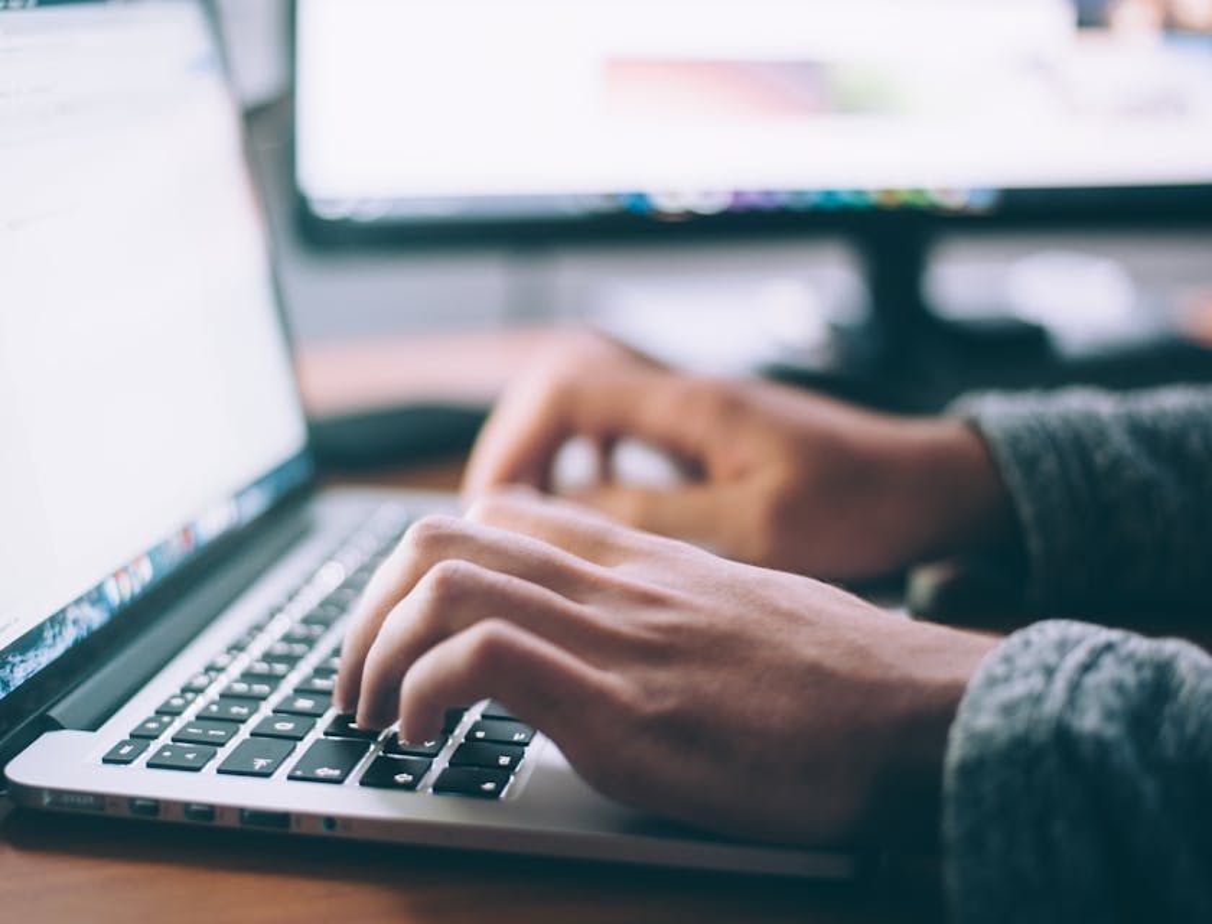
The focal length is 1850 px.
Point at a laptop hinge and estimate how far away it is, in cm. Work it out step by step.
Pixel: (178, 625)
Edges: (59, 726), (308, 510)
Span in pixels = √((308 - 59)² + (726 - 510)²) = 330 px
True span ≈ 10.1 cm
Distance = focal length × true span / span in pixels = 1850 × 10.1 / 330 = 56.6 cm
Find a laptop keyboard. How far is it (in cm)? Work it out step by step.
Pixel: (296, 705)
Edges: (170, 696), (530, 731)
Span in pixels = √((530 - 170)² + (731 - 696)²) = 362 px
True span ≈ 9.8 cm
Distance = focal length × true span / span in pixels = 1850 × 9.8 / 362 = 50.1 cm
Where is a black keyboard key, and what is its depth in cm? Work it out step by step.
Pixel: (329, 761)
Edges: (290, 774), (368, 747)
Span in pixels = √((368 - 290)² + (774 - 747)²) = 83 px
True span ≈ 2.2 cm
Distance = focal length × true span / span in pixels = 1850 × 2.2 / 83 = 49.0 cm
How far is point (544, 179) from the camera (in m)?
0.846
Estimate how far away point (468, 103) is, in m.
0.828
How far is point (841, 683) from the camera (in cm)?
46.9
